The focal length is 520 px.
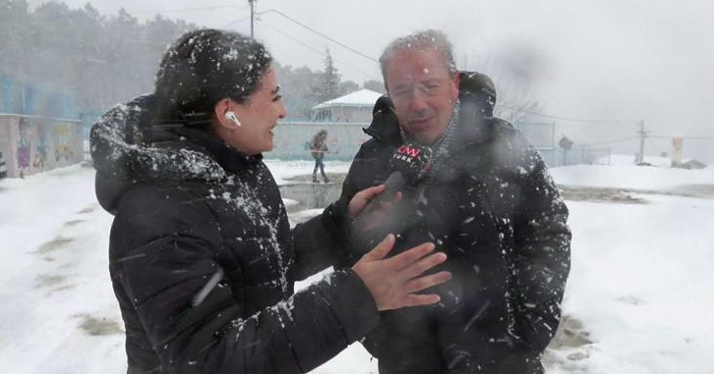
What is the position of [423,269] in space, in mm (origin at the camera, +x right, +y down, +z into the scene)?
(161, 200, 1251)

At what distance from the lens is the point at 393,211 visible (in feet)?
6.09

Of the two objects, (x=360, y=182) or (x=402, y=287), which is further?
(x=360, y=182)

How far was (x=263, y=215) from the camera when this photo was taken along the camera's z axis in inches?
60.0

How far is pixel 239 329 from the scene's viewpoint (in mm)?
1207

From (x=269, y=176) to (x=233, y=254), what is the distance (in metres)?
0.49

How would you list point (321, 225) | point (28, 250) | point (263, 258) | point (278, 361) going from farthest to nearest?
1. point (28, 250)
2. point (321, 225)
3. point (263, 258)
4. point (278, 361)

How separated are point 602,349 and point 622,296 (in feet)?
4.99

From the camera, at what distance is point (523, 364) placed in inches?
78.7

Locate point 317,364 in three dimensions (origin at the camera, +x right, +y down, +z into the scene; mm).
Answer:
(-94, 423, 1230)

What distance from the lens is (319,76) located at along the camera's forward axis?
6296cm

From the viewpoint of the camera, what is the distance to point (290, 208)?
430 inches

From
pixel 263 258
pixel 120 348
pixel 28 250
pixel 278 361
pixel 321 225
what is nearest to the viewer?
pixel 278 361

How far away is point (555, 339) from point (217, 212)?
388 cm

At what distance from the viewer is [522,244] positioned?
2.10 meters

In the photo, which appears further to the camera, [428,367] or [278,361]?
[428,367]

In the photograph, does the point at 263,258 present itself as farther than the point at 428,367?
No

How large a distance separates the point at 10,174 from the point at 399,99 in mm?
19540

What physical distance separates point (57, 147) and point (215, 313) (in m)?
24.3

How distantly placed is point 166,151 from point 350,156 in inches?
1066

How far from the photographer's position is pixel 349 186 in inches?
93.1

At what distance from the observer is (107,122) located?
147cm

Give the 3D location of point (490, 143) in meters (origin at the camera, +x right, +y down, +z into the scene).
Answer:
(0.54, -0.17, 2.08)
